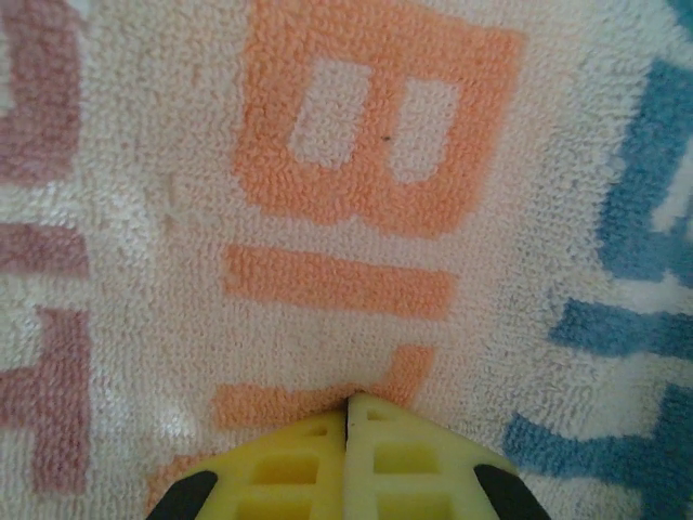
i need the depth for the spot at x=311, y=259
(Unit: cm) 8.2 centimeters from the camera.
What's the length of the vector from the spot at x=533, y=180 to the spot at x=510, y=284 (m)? Estimated: 0.022 meters.
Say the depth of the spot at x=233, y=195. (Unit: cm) Roughly 7.6 centimeters from the viewpoint.
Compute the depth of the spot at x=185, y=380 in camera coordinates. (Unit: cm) Close to 8.6 centimeters.
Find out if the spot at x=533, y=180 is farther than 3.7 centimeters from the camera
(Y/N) Y
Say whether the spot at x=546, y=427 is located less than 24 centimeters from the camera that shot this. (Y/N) Y
